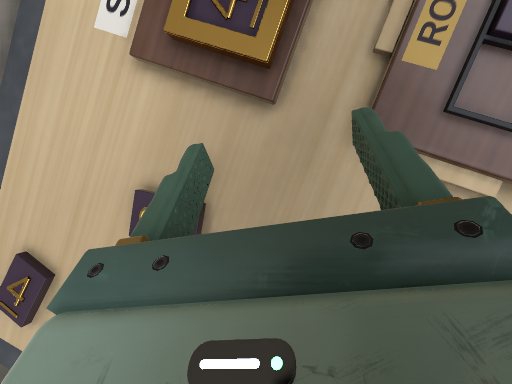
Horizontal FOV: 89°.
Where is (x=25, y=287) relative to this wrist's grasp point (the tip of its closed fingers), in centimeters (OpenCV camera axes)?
(-22.6, 11.7, 9.2)

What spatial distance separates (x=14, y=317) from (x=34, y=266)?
5.6 cm

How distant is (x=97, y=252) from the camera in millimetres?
79

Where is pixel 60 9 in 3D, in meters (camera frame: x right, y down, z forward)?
(-0.174, -0.162, 0.231)

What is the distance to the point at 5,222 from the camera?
0.257m

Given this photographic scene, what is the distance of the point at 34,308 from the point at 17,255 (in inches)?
2.10

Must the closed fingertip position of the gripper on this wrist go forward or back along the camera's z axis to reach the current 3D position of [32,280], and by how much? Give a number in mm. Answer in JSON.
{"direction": "forward", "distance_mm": 92}

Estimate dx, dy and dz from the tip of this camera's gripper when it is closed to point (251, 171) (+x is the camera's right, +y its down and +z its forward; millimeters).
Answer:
(-15, 12, 55)

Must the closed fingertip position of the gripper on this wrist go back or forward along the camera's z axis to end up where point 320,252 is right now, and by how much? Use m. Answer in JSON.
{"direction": "back", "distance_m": 0.091}

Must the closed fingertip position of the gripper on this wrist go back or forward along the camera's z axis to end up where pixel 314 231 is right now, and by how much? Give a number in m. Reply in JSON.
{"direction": "back", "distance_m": 0.086}

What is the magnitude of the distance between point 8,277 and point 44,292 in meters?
0.037

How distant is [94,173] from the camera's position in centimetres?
23.4

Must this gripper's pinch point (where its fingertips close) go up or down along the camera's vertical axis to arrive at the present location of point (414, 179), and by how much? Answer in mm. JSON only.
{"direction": "down", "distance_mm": 24}

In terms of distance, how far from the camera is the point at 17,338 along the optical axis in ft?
0.861

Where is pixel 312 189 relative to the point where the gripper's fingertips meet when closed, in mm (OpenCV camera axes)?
(31, 26, 47)

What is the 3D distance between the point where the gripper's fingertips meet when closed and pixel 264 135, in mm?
54

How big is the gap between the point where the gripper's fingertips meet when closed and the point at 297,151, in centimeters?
5.1

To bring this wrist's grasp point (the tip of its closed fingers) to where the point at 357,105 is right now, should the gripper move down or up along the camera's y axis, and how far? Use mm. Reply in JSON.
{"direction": "up", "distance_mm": 34}

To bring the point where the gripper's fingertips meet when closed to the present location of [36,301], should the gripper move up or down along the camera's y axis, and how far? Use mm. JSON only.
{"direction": "down", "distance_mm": 131}

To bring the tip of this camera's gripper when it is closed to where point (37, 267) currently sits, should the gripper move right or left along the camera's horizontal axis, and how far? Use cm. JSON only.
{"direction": "left", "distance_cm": 21.6}
